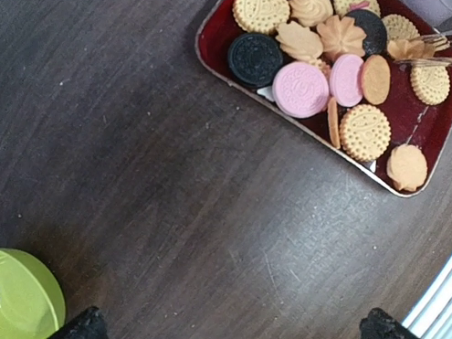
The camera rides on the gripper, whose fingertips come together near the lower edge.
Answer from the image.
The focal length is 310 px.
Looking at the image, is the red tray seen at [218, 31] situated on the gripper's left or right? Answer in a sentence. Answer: To reach the red tray seen at [218, 31], the hand has to go left.
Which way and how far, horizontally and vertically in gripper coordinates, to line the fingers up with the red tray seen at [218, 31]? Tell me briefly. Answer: Move 0.013 m left and 0.095 m up.
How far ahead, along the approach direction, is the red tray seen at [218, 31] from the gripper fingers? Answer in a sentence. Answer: Along the gripper's pointing direction, the red tray seen at [218, 31] lies ahead of the fingertips by 0.202 m.
